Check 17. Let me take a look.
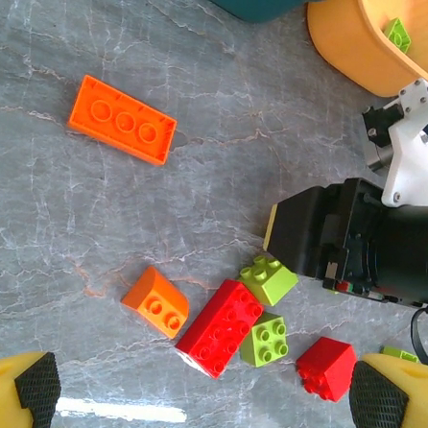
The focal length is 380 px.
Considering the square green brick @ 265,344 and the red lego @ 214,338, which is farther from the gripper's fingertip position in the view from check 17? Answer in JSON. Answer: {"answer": "square green brick"}
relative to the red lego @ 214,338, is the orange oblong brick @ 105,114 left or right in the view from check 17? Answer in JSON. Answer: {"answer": "left"}
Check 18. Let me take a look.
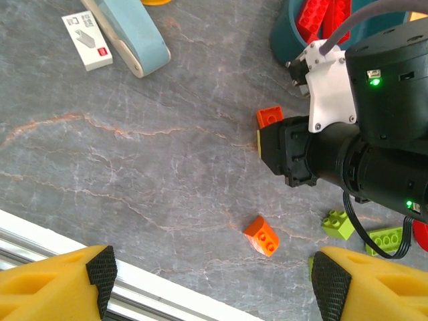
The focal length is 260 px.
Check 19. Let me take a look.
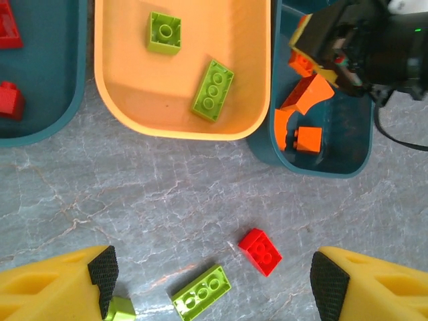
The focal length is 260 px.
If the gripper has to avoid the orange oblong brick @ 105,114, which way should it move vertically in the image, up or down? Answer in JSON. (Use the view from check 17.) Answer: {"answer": "down"}
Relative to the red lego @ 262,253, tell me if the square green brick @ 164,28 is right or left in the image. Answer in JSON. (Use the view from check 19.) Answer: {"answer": "left"}
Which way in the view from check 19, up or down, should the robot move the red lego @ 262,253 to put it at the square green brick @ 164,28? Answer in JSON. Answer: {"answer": "up"}
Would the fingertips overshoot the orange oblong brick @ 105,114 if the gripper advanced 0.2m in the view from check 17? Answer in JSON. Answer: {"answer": true}
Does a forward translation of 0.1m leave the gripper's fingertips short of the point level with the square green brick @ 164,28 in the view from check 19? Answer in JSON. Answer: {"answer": true}
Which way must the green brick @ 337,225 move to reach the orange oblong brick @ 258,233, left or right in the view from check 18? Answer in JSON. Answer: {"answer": "left"}
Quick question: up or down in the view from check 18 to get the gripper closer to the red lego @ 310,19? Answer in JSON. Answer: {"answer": "up"}
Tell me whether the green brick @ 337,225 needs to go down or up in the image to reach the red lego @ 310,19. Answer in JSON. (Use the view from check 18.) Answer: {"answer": "up"}
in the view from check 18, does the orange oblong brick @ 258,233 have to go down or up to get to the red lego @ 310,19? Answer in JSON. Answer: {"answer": "up"}
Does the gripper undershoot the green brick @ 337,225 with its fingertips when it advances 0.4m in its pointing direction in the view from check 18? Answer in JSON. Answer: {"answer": false}
